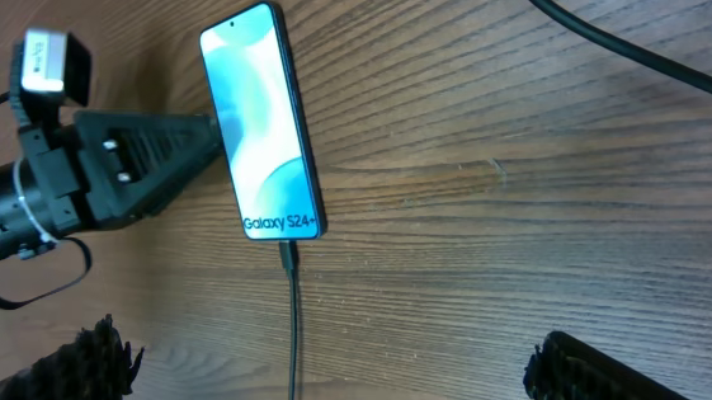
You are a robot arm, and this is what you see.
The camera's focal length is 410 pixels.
The depth of the surface at (551, 173) is twenty-one centimetres.
The depth at the surface at (324, 367) is thirty-two centimetres.
The nearer to the camera, of the surface at (227, 387) and the surface at (225, 17), is the surface at (225, 17).
The depth at the surface at (319, 363) is thirty-two centimetres.
